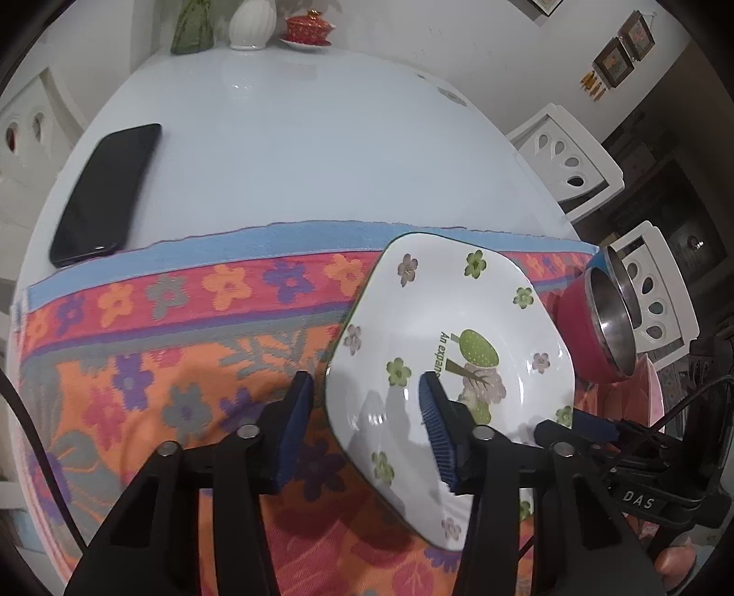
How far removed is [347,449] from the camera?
10.1 centimetres

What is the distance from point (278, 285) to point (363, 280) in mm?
54

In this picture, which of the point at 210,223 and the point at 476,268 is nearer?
the point at 210,223

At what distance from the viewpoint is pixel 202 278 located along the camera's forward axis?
0.471 feet

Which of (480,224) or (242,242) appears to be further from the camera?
(480,224)

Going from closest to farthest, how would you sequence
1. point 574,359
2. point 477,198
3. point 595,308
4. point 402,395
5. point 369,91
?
point 402,395 → point 595,308 → point 574,359 → point 477,198 → point 369,91

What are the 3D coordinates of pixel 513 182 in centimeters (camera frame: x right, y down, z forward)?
(24.4, -20.2, 38.3)

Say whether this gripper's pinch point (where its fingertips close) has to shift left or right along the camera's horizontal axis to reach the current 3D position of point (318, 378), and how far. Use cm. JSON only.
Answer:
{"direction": "left", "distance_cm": 2.4}

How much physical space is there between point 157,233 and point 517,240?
347 mm

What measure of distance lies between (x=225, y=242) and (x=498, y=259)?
0.625 ft

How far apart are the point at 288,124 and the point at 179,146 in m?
0.118

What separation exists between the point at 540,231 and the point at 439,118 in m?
0.261

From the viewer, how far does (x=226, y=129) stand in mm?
216

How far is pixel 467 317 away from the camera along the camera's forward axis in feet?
0.626

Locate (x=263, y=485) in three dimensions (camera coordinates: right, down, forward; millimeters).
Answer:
(-27, 49, 62)

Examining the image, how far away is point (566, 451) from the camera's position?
6.0 centimetres

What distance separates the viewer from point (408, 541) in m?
0.117

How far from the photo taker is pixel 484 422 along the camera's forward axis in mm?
162

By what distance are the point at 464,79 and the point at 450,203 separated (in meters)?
0.717

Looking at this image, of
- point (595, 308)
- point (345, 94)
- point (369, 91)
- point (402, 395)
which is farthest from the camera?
point (369, 91)

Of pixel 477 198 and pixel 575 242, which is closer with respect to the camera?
pixel 477 198

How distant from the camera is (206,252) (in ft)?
0.495

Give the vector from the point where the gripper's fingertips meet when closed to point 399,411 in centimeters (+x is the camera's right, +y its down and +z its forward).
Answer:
(2.0, 2.2, 1.4)

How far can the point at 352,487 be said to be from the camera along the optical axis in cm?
12.3

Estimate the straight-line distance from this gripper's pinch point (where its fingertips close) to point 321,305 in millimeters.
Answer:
53

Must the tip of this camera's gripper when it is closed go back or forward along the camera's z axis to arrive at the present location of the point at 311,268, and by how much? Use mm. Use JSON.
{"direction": "forward", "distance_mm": 40}

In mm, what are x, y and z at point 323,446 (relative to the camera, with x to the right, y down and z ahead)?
(-20, 71, 128)
